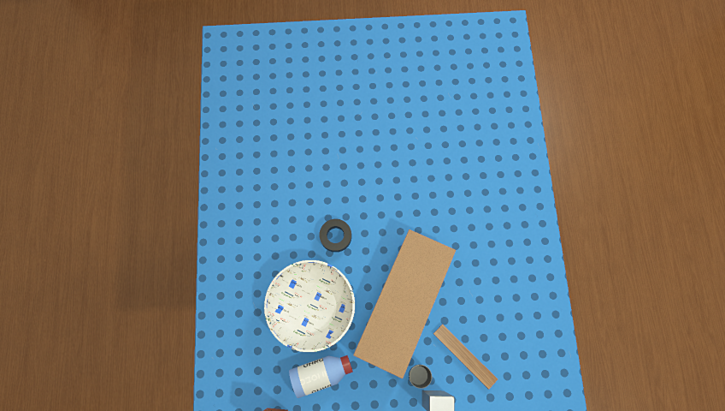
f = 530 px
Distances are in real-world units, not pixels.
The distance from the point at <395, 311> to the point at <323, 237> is 19 centimeters.
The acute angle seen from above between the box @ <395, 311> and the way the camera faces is 25°.
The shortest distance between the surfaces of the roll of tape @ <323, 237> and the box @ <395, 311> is 9 centimeters.
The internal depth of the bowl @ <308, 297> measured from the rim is 5 centimeters.
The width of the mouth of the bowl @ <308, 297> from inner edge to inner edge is 15 centimeters.
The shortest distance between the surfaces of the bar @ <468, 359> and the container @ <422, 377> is 5 centimeters.
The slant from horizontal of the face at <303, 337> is 43°.
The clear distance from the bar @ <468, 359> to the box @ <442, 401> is 6 centimeters.
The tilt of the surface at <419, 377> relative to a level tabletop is 0°.
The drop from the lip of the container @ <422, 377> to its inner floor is 4 centimeters.
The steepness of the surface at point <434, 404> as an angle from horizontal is 1°.
